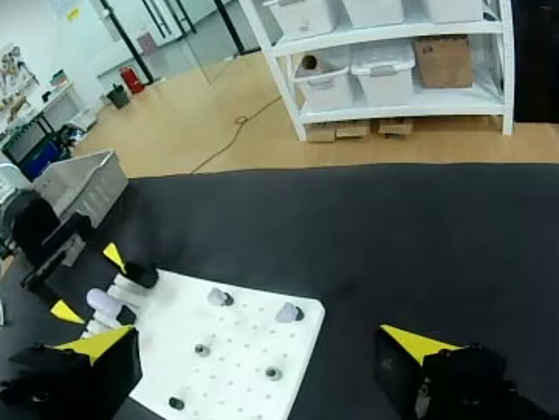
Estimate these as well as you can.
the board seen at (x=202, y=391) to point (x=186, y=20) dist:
360 cm.
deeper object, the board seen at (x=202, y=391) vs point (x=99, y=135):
Point (x=99, y=135).
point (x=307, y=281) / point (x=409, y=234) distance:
12 cm.
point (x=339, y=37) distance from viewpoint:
131 cm.
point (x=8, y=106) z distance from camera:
293 cm.
